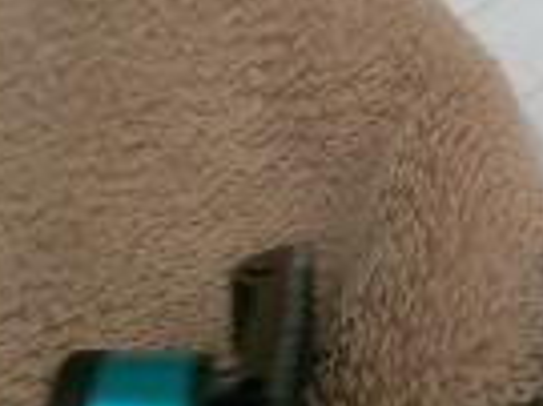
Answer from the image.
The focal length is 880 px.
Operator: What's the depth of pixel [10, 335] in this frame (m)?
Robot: Its depth is about 0.118 m.
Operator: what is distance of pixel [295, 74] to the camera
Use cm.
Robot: Looks like 12.7 cm.
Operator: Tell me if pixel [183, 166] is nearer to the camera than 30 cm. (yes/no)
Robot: Yes
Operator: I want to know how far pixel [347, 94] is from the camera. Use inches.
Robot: It's 4.8 in away.
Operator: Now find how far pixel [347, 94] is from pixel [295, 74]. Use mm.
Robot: The distance is about 10 mm.
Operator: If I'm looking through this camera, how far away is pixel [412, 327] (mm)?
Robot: Roughly 89 mm.
